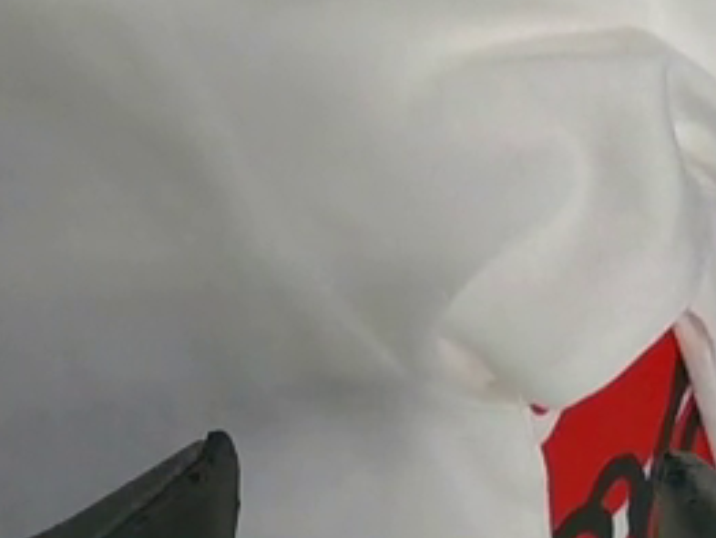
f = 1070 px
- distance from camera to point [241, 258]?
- 19.7 centimetres.
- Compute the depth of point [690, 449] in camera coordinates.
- 30.1 centimetres.
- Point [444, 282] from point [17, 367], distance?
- 9.0 centimetres.
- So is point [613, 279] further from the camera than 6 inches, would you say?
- Yes.
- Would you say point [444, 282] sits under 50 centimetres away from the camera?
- Yes.
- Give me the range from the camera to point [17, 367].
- 17.4 centimetres.
